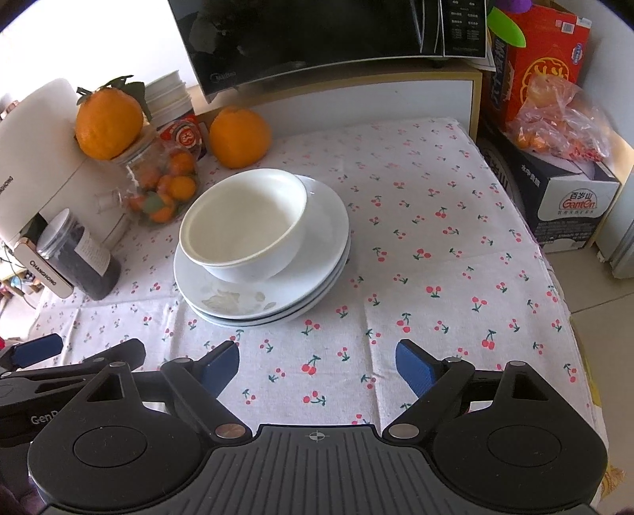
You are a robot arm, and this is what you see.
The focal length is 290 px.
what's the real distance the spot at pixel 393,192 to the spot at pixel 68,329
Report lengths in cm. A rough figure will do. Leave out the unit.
50
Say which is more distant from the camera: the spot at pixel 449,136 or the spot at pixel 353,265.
spot at pixel 449,136
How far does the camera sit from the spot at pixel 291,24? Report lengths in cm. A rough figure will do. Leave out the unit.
30
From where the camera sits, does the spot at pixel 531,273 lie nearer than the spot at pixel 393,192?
yep
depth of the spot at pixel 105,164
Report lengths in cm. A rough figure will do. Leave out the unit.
35
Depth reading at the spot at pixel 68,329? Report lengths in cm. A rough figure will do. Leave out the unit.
32
